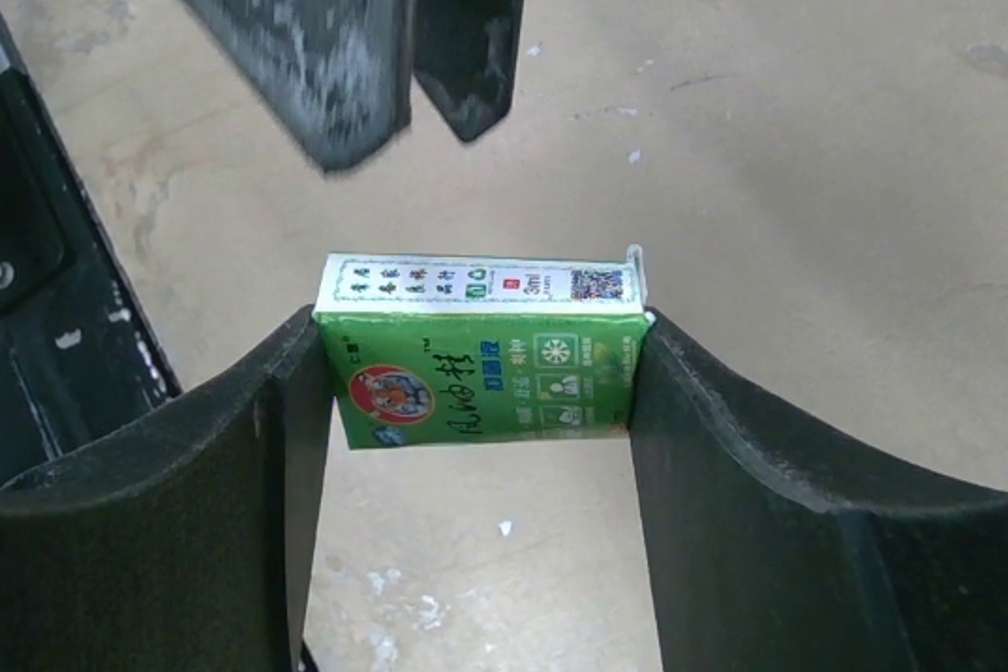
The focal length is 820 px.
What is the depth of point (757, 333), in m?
0.326
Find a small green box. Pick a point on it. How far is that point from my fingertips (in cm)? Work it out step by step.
Where the fingertips would meet: pixel (481, 322), depth: about 15.0 cm
Small green box: pixel (483, 348), depth: about 13.2 cm
Forward = object depth - fingertip depth = 13.2 - 15.0 = -1.8 cm
Right of the fingertips: about 0.1 cm
Down from the fingertips: about 0.2 cm
Total distance = sqrt(forward^2 + right^2 + down^2) = sqrt((-1.8)^2 + 0.1^2 + 0.2^2) = 1.8 cm
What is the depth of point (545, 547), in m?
0.324
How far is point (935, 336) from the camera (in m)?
0.310
